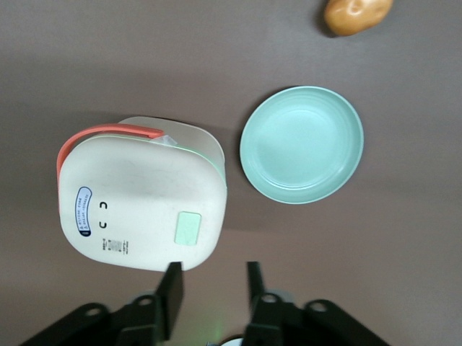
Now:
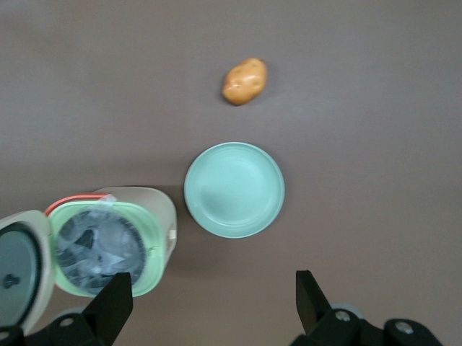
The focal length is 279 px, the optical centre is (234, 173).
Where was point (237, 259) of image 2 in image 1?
[280, 224]
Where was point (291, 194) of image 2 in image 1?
[363, 163]
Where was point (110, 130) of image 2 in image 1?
[153, 37]
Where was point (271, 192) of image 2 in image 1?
[342, 158]
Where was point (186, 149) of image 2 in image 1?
[252, 84]
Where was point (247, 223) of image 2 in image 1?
[303, 188]
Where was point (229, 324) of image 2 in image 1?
hidden
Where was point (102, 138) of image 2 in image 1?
[141, 46]
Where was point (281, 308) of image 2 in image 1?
[311, 278]
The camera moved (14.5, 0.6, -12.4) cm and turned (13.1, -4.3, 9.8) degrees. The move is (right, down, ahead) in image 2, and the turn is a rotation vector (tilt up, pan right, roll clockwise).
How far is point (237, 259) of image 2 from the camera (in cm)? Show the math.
Same point in image 1: (280, 224)
Lens distortion: small
With the camera's turn undone = (280, 224) rotated by (-13.1, 4.3, -9.8) degrees = (320, 284)
Shift in x = 320 - 237 = 83 px
Pixels from centre = 320 - 234 = 86 px
Depth = (focal length * move right - pixels from centre * move ahead) / shift = (279 * 14.5 - 86 * (-12.4)) / 83 = (4045.5 - (-1066.4)) / 83 = 5111.9 / 83 = 61.6 cm
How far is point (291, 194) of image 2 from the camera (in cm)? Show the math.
Same point in image 1: (363, 163)
Lens distortion: small
With the camera's turn undone = (363, 163) rotated by (-13.1, 4.3, -9.8) degrees = (392, 203)
Shift in x = 392 - 291 = 101 px
Pixels from centre = 392 - 234 = 158 px
Depth = (focal length * move right - pixels from centre * move ahead) / shift = (279 * 14.5 - 158 * (-12.4)) / 101 = (4045.5 - (-1959.2)) / 101 = 6004.7 / 101 = 59.5 cm
